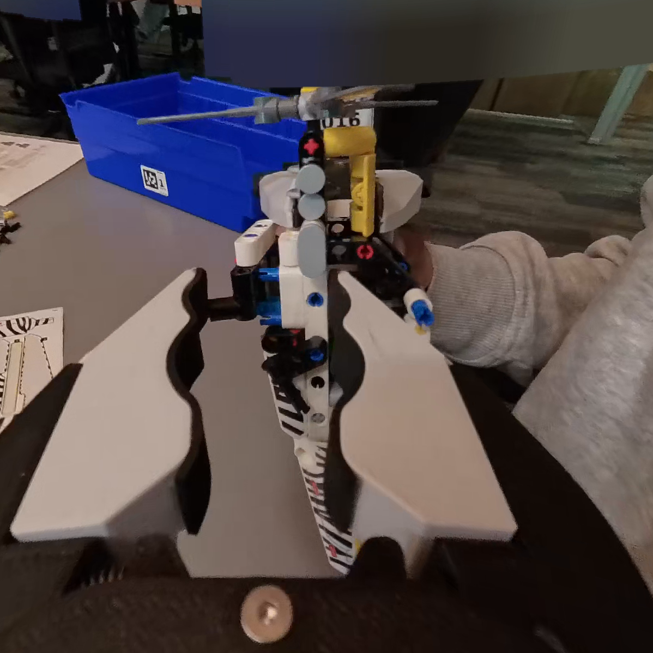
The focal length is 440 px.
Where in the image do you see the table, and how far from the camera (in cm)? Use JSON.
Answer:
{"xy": [119, 244], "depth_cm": 44.8}

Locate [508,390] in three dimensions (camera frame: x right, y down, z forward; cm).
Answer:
(13.9, 5.0, 36.9)

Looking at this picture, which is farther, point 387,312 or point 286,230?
point 286,230

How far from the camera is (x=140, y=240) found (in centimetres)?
45.9

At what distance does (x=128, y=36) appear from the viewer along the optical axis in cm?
349.3

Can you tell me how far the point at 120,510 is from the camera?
0.062 metres

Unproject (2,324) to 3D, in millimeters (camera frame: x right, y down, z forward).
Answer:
(-270, -2, 334)

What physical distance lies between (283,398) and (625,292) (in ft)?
0.590

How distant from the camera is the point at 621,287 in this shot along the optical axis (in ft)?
0.773

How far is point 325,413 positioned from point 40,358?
26.6 centimetres

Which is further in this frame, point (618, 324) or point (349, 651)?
point (618, 324)

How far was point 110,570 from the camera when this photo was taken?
0.202 ft

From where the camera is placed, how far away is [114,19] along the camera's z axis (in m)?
3.309

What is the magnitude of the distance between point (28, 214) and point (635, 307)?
1.847 ft

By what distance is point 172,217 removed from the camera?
509mm

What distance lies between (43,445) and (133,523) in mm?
23

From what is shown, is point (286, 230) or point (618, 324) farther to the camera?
point (618, 324)

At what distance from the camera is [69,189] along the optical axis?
0.528 m
